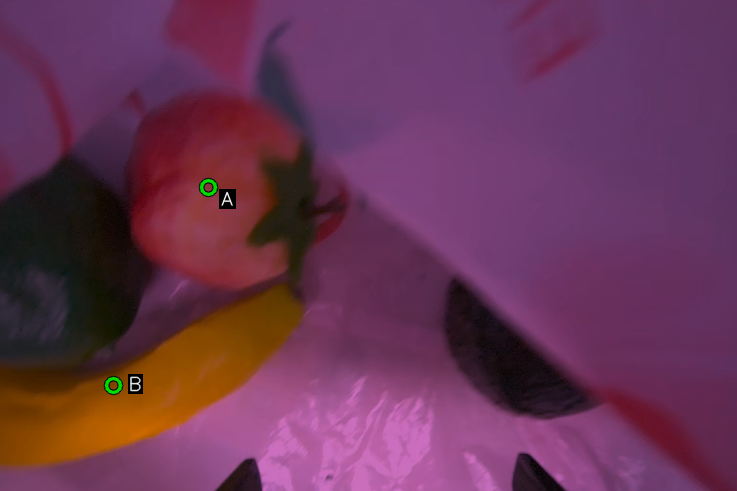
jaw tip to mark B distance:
96 millimeters
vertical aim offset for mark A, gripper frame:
69 millimeters up
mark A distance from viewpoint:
96 millimeters
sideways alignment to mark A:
51 millimeters to the left
